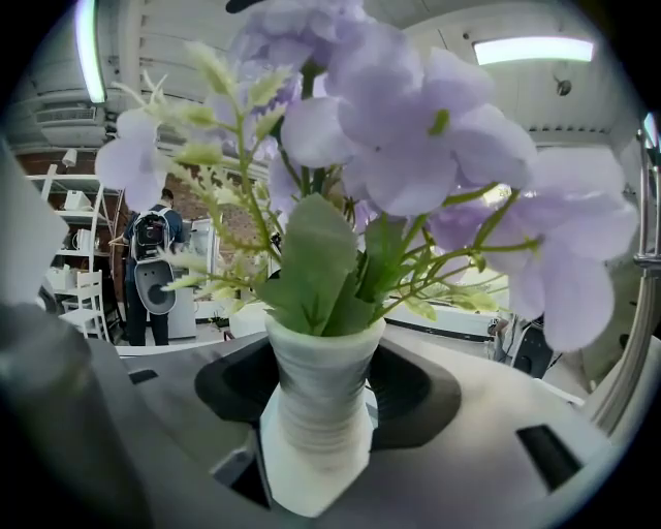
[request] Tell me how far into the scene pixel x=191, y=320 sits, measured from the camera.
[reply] approximately 1.51 meters
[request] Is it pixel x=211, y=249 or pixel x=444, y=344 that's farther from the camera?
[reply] pixel x=444, y=344
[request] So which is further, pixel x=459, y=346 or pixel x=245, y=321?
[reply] pixel x=459, y=346
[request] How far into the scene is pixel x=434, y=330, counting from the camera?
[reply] approximately 1.94 meters
